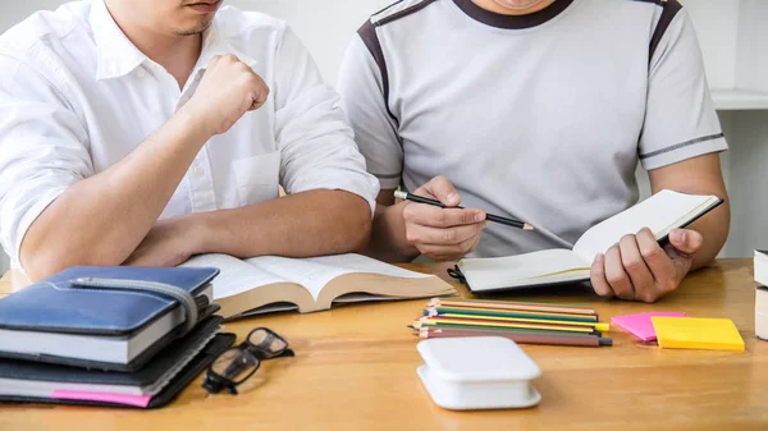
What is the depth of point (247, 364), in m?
0.91
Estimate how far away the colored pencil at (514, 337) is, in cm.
100.2
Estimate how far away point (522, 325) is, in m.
1.02
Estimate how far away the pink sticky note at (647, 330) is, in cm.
107.7
